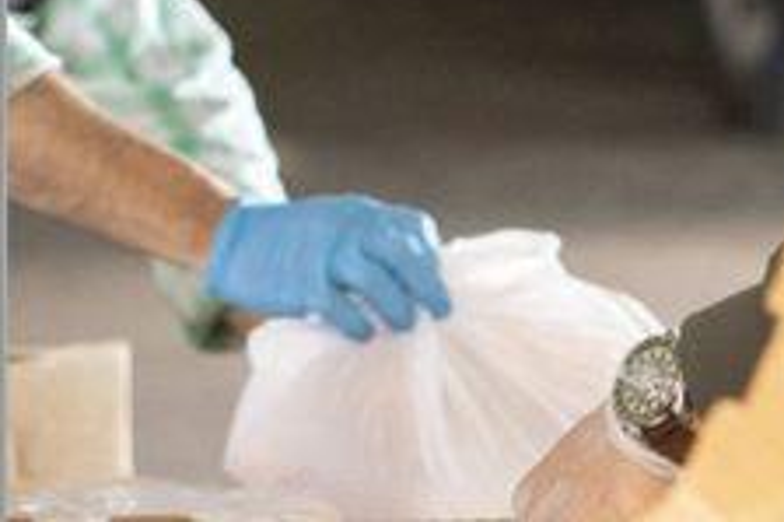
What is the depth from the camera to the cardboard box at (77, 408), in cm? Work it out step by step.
Edge pixels: (70, 344), (70, 489)
True span across the view ≈ 11.5 cm
Span in pixels = 489 - 344 = 145 px
Focal length ≈ 4920 px
Distance = focal length × true span / span in pixels = 4920 × 11.5 / 145 = 390.2 cm
